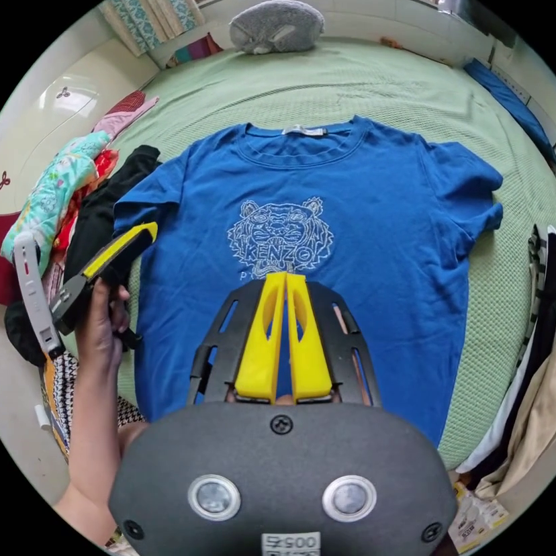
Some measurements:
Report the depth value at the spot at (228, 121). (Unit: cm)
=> Close to 26.8 cm.
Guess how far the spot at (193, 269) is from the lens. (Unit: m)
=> Its depth is about 0.215 m.
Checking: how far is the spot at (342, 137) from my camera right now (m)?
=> 0.206 m, roughly.
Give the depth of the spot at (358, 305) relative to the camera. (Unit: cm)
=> About 16.5 cm.
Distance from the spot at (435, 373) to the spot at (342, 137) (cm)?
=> Estimated: 30.3 cm.
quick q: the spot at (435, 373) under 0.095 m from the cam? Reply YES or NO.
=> NO.
